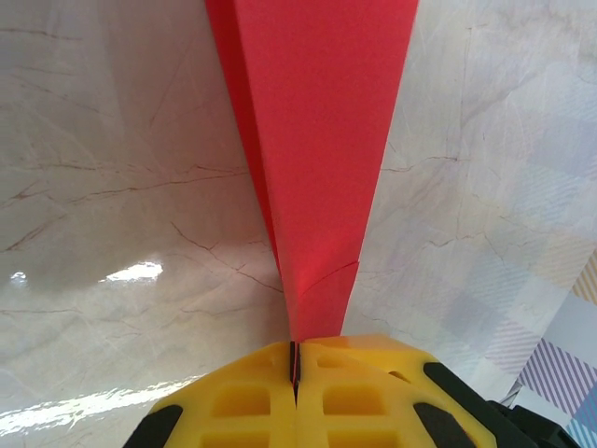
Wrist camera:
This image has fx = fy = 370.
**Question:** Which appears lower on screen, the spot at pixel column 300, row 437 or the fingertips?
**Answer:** In the photo, the spot at pixel column 300, row 437 appears lower than the fingertips.

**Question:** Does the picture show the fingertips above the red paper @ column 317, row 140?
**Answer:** No.

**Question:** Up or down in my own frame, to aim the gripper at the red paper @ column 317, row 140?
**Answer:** To aim directly at the red paper @ column 317, row 140, the end effector must shift, in its own frame, up.

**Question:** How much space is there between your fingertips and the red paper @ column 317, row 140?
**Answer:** The red paper @ column 317, row 140 is located 0.067 m from the end effector's fingertips.

